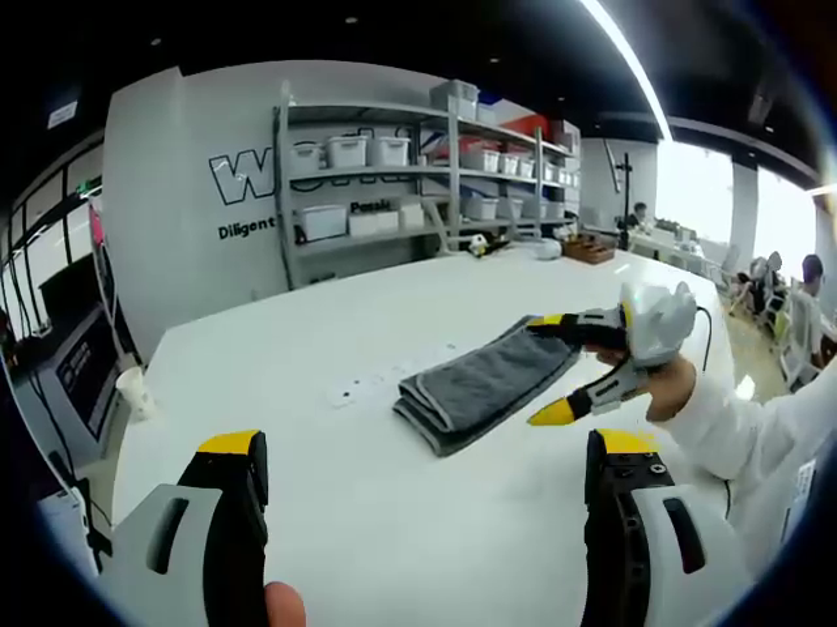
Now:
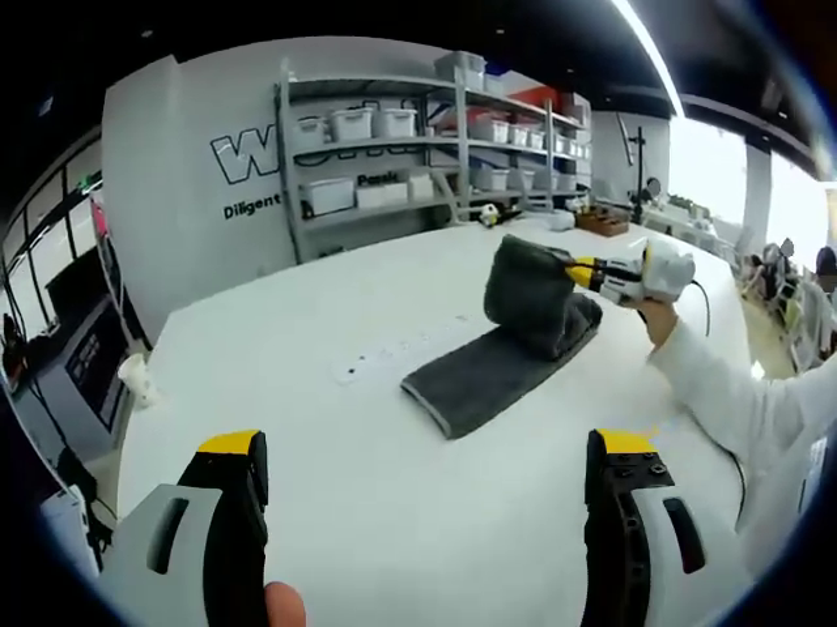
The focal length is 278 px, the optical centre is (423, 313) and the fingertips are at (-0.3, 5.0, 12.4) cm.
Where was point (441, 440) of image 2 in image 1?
[432, 458]
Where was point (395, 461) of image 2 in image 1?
[389, 476]
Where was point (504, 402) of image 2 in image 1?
[493, 422]
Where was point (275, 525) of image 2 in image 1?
[274, 527]
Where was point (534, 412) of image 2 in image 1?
[522, 430]
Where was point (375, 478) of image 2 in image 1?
[370, 492]
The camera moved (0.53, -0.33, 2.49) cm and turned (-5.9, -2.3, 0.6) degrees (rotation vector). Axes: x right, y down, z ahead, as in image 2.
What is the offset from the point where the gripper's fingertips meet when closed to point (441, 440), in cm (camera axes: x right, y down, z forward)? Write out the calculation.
In image 1: (432, 458)
Lens distortion: too large to triangulate
Depth by eye ≈ 29.5 cm
Right of the camera ≈ 2.1 cm
Down from the camera ≈ 14.7 cm
Offset = (right, down, depth) − fingertips = (2.1, 14.7, 29.5) − (-0.3, 5.0, 12.4) = (2.4, 9.7, 17.1) cm
Between the fingers? no
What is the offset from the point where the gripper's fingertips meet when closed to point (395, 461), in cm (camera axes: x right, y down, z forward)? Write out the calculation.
In image 1: (389, 476)
Lens distortion: too large to triangulate
Depth by eye ≈ 27.2 cm
Right of the camera ≈ -3.0 cm
Down from the camera ≈ 16.3 cm
Offset = (right, down, depth) − fingertips = (-3.0, 16.3, 27.2) − (-0.3, 5.0, 12.4) = (-2.7, 11.3, 14.8) cm
Between the fingers? no
